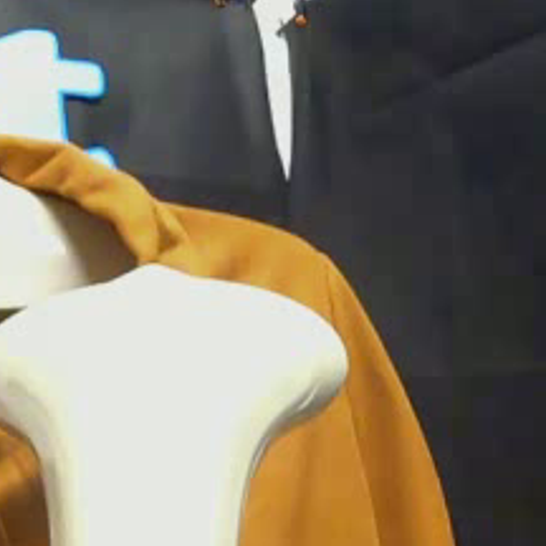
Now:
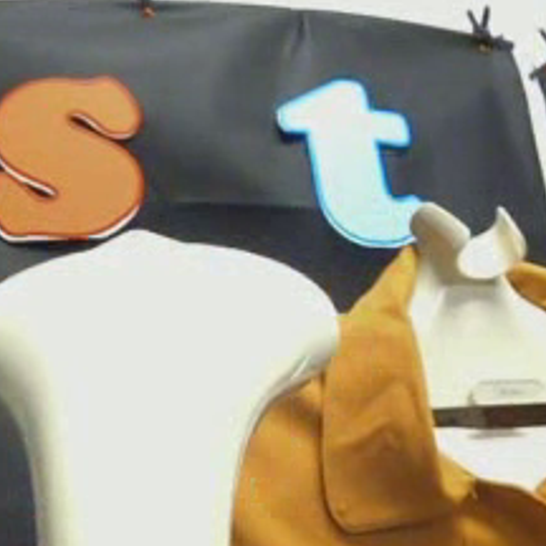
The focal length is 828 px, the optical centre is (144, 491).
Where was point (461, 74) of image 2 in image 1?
[186, 27]
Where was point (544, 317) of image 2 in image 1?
[23, 198]
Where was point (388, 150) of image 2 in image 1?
[75, 101]
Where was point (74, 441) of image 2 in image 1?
moved
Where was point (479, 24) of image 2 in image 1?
out of view
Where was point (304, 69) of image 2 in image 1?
out of view
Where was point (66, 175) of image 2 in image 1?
out of view
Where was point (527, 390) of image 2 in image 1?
out of view
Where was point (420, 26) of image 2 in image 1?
out of view
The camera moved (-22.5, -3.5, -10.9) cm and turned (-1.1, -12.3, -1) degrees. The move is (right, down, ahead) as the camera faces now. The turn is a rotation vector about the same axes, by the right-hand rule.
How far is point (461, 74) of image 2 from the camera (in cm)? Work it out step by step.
Match in image 1: (186, 27)
Lens distortion: too large to triangulate
Estimated depth ≈ 112.2 cm
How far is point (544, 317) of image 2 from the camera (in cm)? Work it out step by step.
Match in image 1: (23, 198)
Lens distortion: too large to triangulate
Estimated depth ≈ 45.2 cm
